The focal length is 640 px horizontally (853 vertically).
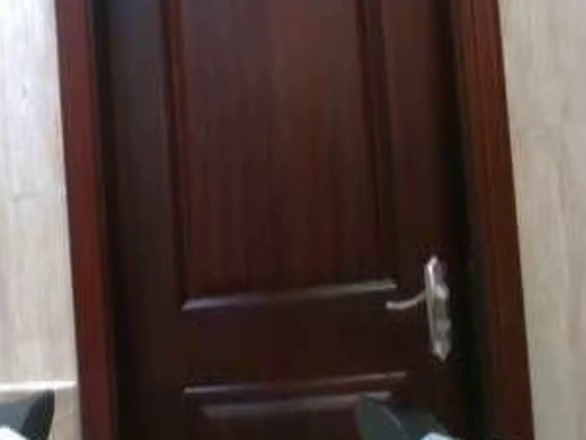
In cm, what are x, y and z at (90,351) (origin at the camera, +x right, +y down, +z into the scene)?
(-38.8, 18.9, 117.3)

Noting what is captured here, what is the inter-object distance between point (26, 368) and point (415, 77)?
88.3 centimetres

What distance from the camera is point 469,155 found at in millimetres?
1222

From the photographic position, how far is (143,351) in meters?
1.291

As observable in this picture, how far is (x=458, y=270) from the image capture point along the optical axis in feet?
4.267

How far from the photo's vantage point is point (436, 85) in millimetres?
1307

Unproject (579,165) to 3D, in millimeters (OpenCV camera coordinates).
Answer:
(492, -74, 1225)

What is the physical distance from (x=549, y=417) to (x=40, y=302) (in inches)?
37.42

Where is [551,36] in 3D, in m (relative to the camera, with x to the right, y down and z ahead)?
(0.451, -0.247, 1.227)

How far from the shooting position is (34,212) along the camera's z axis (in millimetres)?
1195

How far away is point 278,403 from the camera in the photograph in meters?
1.306

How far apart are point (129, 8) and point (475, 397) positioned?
2.944 feet

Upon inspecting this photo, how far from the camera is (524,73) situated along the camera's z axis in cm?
122.6

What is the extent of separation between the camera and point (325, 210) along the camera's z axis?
1313 millimetres

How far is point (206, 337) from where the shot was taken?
1299mm

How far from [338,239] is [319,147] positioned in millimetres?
144

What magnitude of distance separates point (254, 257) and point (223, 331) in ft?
0.429

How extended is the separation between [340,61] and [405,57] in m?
0.124
